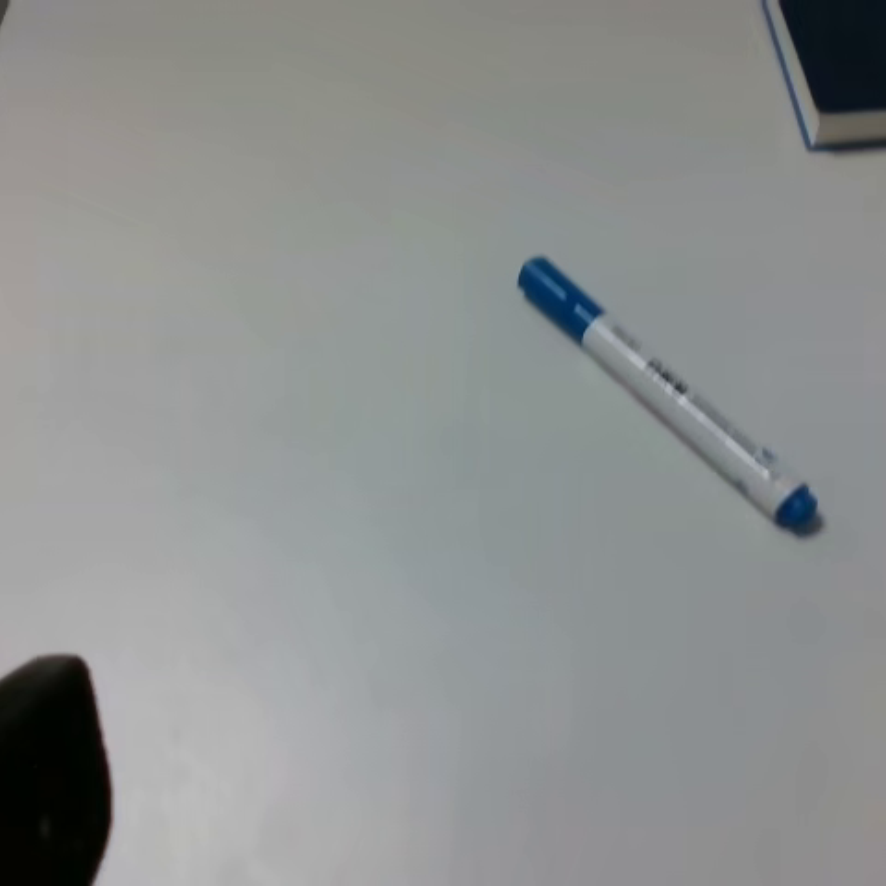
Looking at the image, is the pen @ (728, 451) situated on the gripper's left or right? right
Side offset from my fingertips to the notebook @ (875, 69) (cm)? 14.6 cm to the right
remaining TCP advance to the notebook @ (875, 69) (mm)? 389 mm
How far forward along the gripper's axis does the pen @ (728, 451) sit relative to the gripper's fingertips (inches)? 9.4 in
